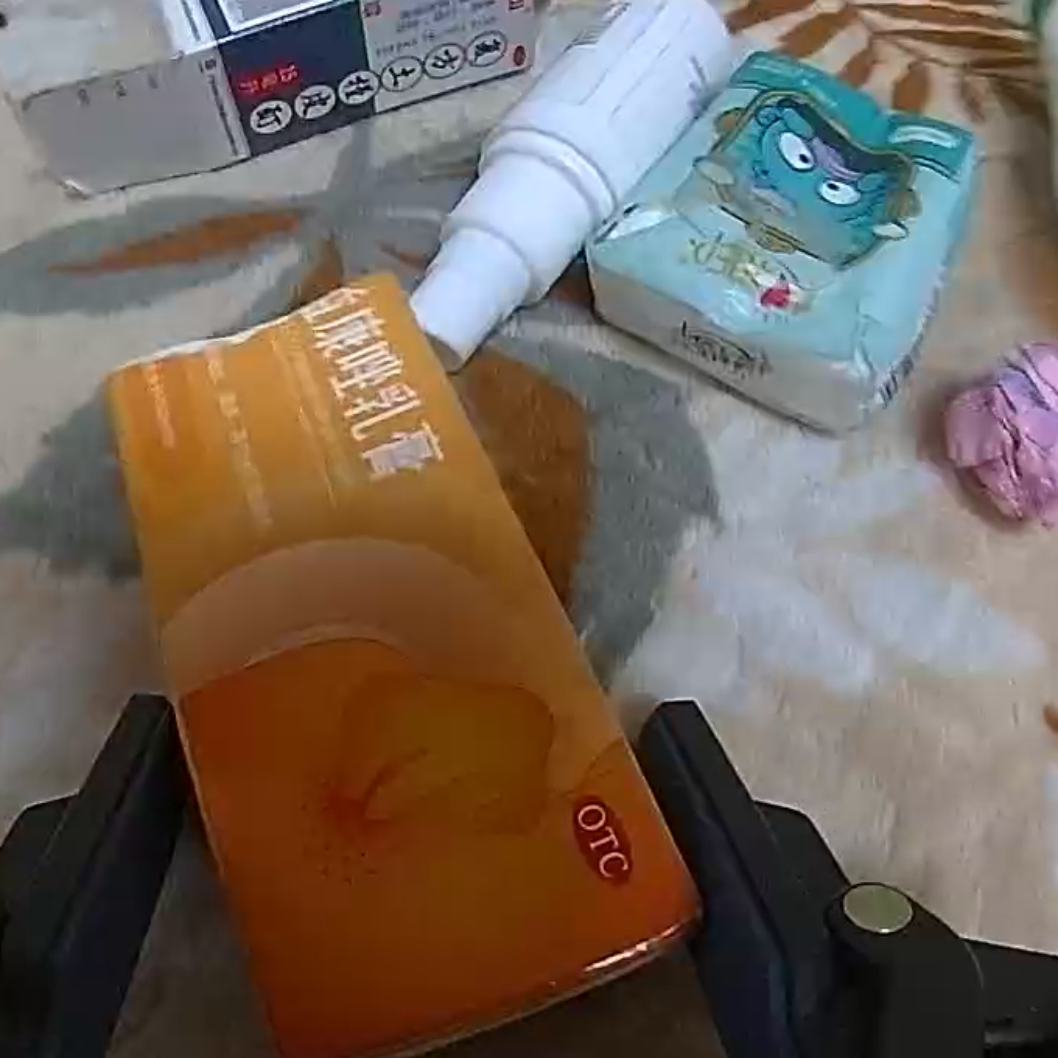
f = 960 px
deeper object, the leaf-patterned fleece blanket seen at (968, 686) vs the white plastic bottle - the white plastic bottle
the orange rectangular cardboard box width across - 45mm
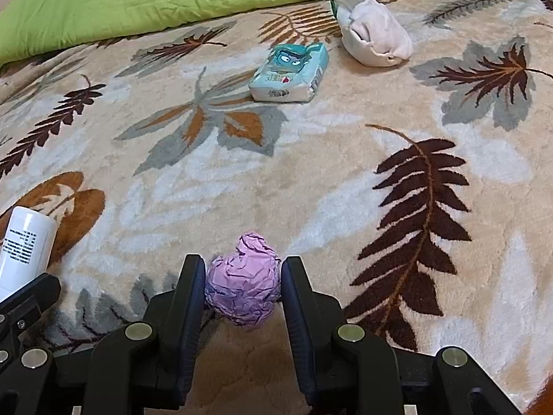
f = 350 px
deeper object, the leaf-patterned blanket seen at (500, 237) vs the crumpled purple paper ball - the leaf-patterned blanket
the crumpled purple paper ball width across - 30mm
